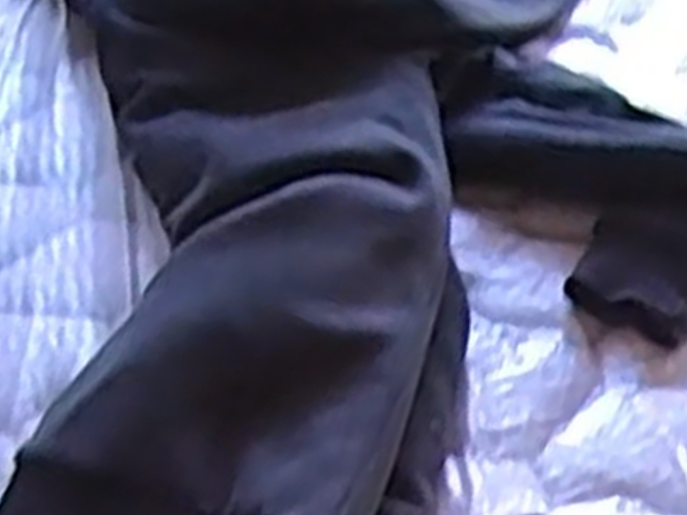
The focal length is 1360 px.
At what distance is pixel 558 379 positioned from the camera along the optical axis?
0.876 meters

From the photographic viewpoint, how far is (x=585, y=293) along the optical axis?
908mm

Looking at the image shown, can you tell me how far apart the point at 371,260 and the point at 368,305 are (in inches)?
1.11

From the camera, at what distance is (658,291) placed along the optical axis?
0.890 m

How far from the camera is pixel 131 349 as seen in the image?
32.56 inches

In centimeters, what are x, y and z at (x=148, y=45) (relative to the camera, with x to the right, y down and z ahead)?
(-14.4, -15.8, 101.5)

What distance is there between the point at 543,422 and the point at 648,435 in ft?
0.217

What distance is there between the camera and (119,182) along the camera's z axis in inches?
40.74

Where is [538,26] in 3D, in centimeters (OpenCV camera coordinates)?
(16.0, -19.0, 110.1)

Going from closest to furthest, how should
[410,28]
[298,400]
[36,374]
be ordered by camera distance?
[298,400] < [36,374] < [410,28]

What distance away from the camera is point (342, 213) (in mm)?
836

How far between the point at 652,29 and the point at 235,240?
0.470m

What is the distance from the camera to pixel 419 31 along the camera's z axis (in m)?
1.047

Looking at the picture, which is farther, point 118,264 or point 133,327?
point 118,264

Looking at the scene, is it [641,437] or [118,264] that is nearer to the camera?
[641,437]

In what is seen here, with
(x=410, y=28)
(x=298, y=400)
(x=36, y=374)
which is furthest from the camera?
(x=410, y=28)

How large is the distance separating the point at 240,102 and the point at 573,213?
0.860 ft

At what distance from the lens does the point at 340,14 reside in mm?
1030

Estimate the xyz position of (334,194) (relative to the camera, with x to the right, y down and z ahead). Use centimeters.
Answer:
(-0.6, -3.9, 84.4)

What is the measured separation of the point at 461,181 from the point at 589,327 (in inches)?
5.80

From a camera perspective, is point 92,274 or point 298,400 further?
point 92,274

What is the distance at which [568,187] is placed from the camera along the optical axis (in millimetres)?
957

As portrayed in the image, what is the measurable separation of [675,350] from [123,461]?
1.180 feet
